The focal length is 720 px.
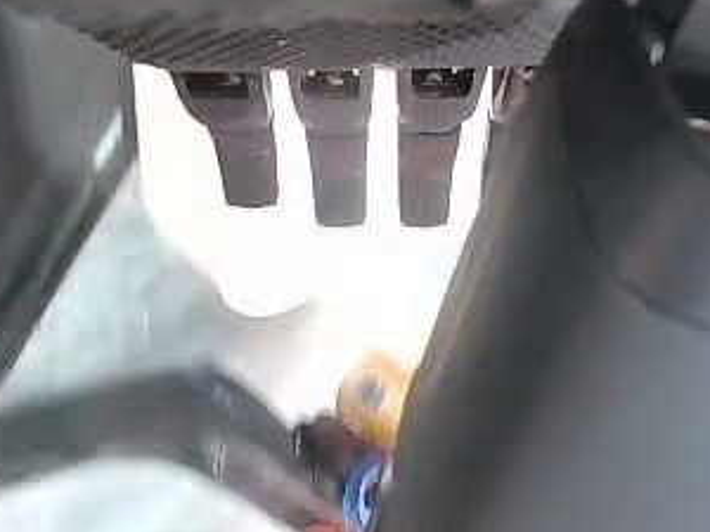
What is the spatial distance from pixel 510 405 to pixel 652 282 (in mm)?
21

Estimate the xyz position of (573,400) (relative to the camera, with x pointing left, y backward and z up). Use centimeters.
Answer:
(-2.0, -6.6, -1.3)

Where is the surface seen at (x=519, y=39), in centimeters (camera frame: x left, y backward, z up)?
(-1.9, -8.3, 2.7)

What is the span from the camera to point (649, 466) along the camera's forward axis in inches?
2.65

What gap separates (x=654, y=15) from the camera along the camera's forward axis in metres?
0.057

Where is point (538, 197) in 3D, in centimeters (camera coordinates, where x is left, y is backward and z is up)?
(-1.7, -6.6, 0.6)

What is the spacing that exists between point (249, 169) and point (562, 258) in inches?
4.60

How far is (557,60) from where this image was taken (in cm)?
6.4

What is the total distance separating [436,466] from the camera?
0.085 meters

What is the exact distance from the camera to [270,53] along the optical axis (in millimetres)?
89

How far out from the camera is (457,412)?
79mm

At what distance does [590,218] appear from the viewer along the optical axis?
61mm

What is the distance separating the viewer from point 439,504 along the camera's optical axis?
0.086 meters

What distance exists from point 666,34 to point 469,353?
0.119 ft

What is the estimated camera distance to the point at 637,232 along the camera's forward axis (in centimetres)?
5.8
